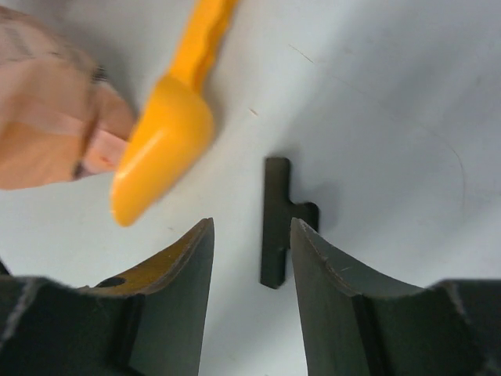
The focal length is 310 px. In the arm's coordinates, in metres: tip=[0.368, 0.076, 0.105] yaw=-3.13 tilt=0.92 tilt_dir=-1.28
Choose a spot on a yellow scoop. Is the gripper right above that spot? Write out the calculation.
Yellow scoop: pixel (174, 131)
Going straight down, the gripper lands at: (290, 210)
Error right in the image ≈ -0.070 m
Error up in the image ≈ 0.056 m
Image right, in the arm's axes = (cos(yaw), sin(yaw)) = (cos(-3.13), sin(-3.13)) = (-1.000, -0.012)
Image up, in the arm's axes = (-sin(yaw), cos(yaw)) = (0.012, -1.000)
Move = error right * image right + error up * image up = -0.070 * (-1.000, -0.012) + 0.056 * (0.012, -1.000) = (0.071, -0.055) m
Goal = tip + move = (0.368, 0.076) + (0.071, -0.055) = (0.439, 0.021) m
Distance to move = sqrt(0.071^2 + (-0.055)^2) = 0.090 m
Lined up (within 0.02 m)? 0.090 >= 0.02, so no
